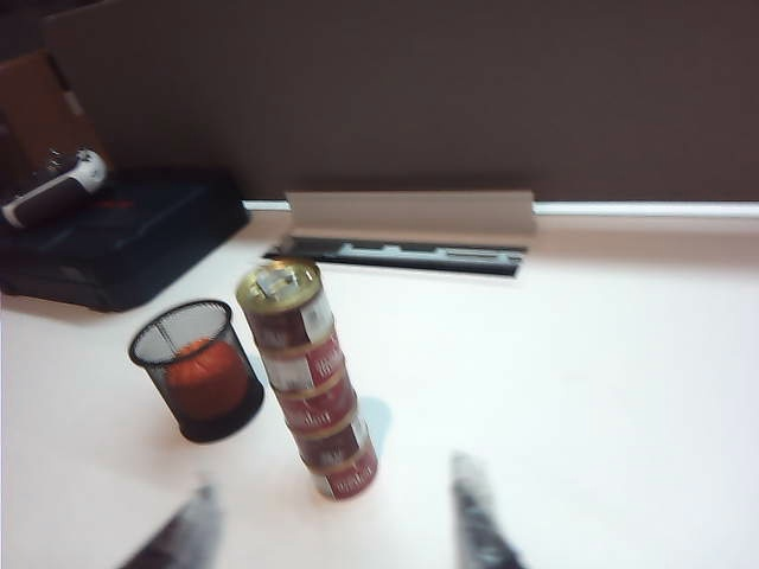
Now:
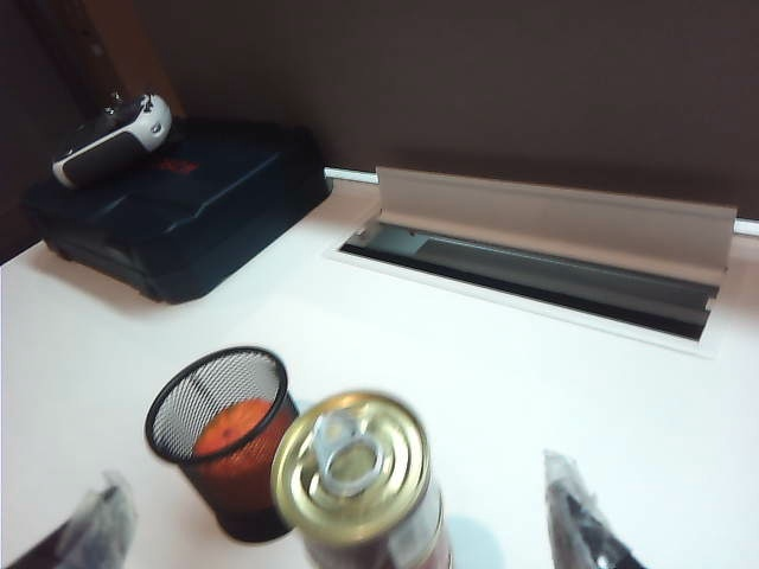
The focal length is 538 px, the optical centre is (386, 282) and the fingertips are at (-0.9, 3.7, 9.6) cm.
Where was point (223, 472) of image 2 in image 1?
[190, 378]
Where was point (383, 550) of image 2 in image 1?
[300, 322]
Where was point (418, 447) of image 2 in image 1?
[315, 275]
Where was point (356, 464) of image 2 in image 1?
[281, 284]
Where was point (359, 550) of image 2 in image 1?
[287, 323]
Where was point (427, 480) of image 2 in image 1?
[321, 287]
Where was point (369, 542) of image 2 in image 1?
[289, 310]
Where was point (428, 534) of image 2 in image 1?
[325, 321]
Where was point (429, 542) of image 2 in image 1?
[326, 328]
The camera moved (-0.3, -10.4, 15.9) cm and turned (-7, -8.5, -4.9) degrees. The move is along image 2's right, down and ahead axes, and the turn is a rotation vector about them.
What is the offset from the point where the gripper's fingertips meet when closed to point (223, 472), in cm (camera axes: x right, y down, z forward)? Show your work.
In image 1: (190, 378)
Lens distortion: small
With the camera's turn undone = (190, 378) rotated by (7, 8.5, 4.9) degrees = (274, 296)
Disparity in y = 296 − 472 = -176 px
Pixels from centre = 296 − 282 = 14 px
Depth = (focal length × move down − pixels from centre × move ahead) ÷ disparity = (538 × (-10.4) − 14 × 15.9) ÷ (-176) = (-5595.2 − 222.6) ÷ (-176) = -5817.8 ÷ (-176) = 33.1 cm
Right of the camera ≈ -9.9 cm
Down from the camera ≈ 11.6 cm
From the fingertips = (right, down, depth) − fingertips = (-9.9, 11.6, 33.1) − (-0.9, 3.7, 9.6) = (-9.0, 7.9, 23.5) cm
Would closing now pinch that exact spot? no
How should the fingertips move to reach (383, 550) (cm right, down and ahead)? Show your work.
In image 1: (300, 322)
Lens distortion: small
With the camera's turn undone = (300, 322) rotated by (7, 8.5, 4.9) degrees = (380, 252)
Disparity in y = 252 − 550 = -298 px
Pixels from centre = 252 − 282 = -30 px
Depth = (focal length × move down − pixels from centre × move ahead) ÷ disparity = (538 × (-10.4) − (-30) × 15.9) ÷ (-298) = (-5595.2 − (-477)) ÷ (-298) = -5118.2 ÷ (-298) = 17.2 cm
Right of the camera = (x − centre x) × depth ÷ focal length = (383 − 386) × 17.2 ÷ 538 = -0.1 cm
Down from the camera = (y − centre y) × depth ÷ focal length = (550 − 282) × 17.2 ÷ 538 = 8.6 cm
From the fingertips = (right, down, depth) − fingertips = (-0.1, 8.6, 17.2) − (-0.9, 3.7, 9.6) = (0.8, 4.9, 7.6) cm
Would closing now pinch that exact spot? no
